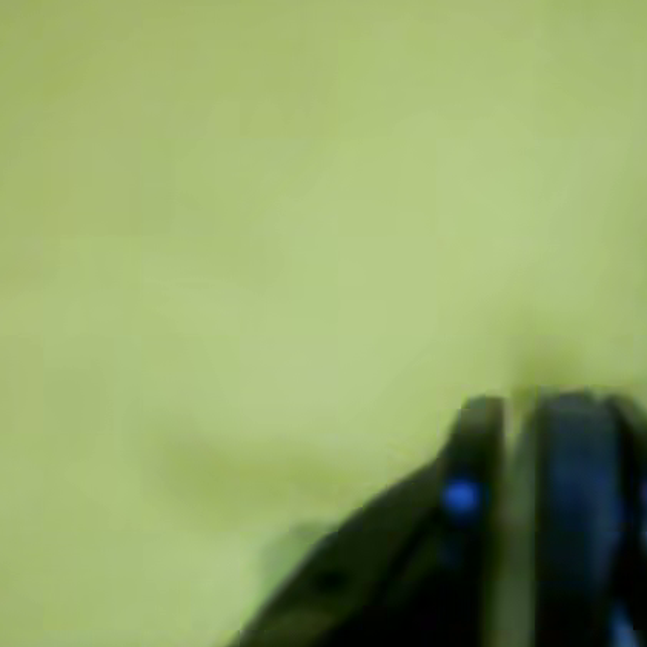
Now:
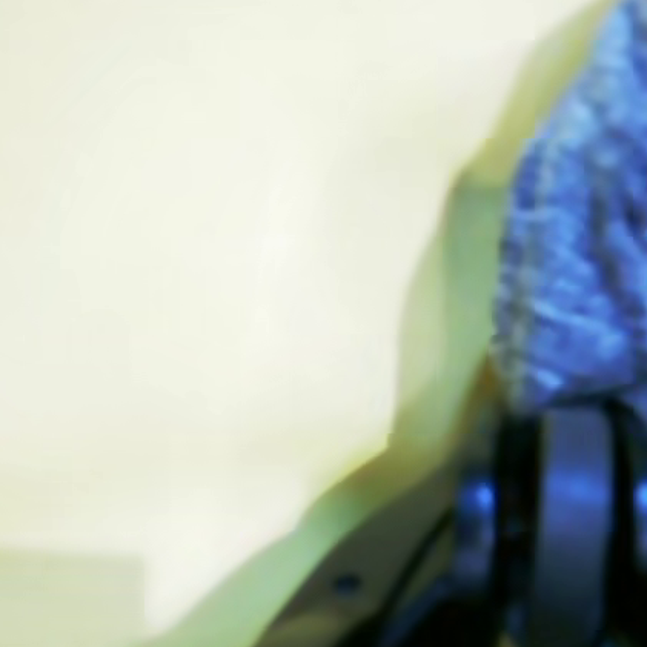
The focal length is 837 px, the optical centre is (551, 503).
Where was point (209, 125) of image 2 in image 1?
out of view
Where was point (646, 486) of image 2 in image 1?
on the gripper
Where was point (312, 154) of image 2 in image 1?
out of view
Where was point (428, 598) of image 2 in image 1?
on the gripper
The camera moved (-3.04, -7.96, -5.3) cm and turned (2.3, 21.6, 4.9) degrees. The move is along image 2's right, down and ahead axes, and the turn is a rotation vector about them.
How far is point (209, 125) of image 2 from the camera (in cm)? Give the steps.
In image 1: out of view, so can't triangulate
Depth by eye ≈ 12.2 cm
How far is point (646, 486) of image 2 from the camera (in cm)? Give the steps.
In image 1: it moves with the camera, so can't triangulate
Depth by eye ≈ 9.5 cm
